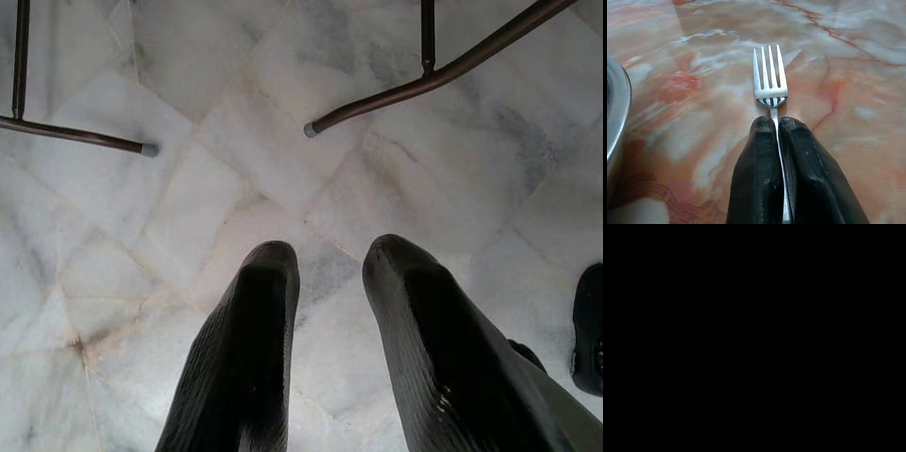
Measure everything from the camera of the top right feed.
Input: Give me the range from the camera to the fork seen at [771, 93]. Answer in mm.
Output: 134 mm, roughly.
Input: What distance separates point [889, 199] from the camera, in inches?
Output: It's roughly 3.2 in from the lens.
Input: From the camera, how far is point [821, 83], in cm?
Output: Looks like 13.9 cm.
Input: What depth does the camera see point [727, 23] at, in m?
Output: 0.244 m, roughly.
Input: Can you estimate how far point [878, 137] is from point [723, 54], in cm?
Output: Approximately 14.5 cm.
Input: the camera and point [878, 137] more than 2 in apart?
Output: Yes.
